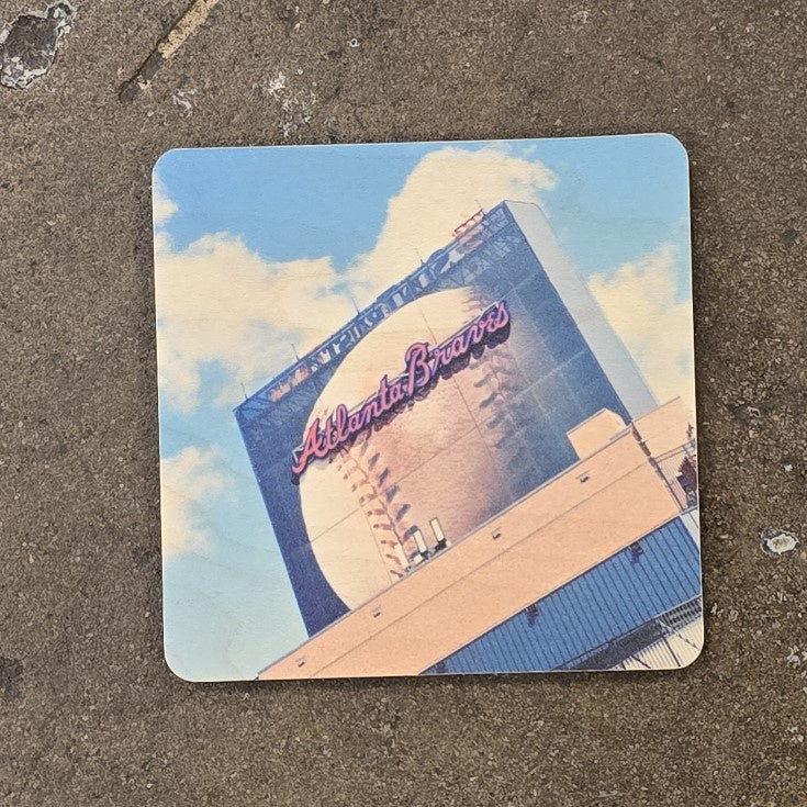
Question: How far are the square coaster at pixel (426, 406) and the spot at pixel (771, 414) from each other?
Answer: 0.063m

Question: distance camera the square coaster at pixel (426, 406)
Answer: 0.200m

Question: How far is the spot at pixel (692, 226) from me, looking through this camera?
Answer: 0.200m

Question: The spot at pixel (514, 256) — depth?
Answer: 0.200m

